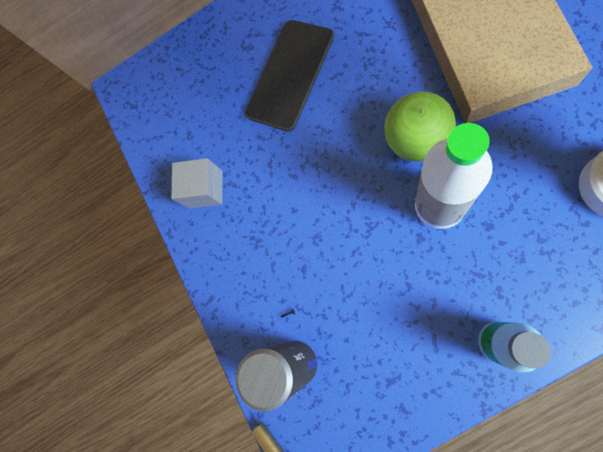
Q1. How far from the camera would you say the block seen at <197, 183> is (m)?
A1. 0.514 m

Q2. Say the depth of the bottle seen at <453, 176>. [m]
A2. 0.342 m

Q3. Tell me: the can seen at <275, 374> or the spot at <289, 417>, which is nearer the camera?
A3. the can seen at <275, 374>

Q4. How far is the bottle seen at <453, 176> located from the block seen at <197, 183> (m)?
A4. 0.310 m

